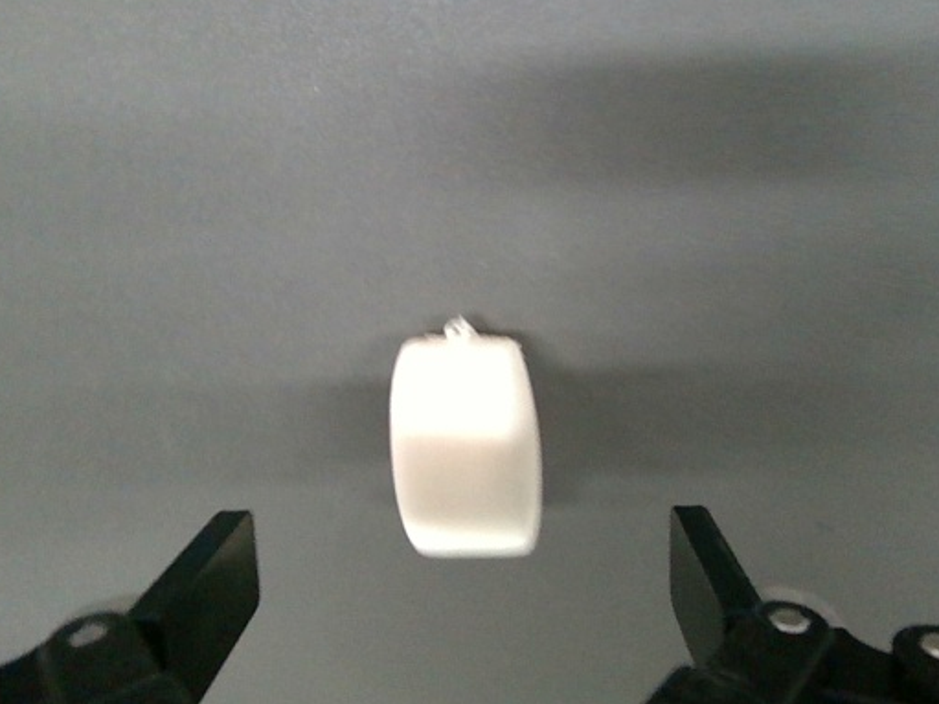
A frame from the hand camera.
Q: How wide should I open the fingers to get around the bun @ column 465, row 443, in centimeters? Roughly is fine.
A: The bun @ column 465, row 443: about 4 cm.
Q: What is the longest measurement of the bun @ column 465, row 443, in centimeters? Roughly is fine.
A: Maybe 7 cm.
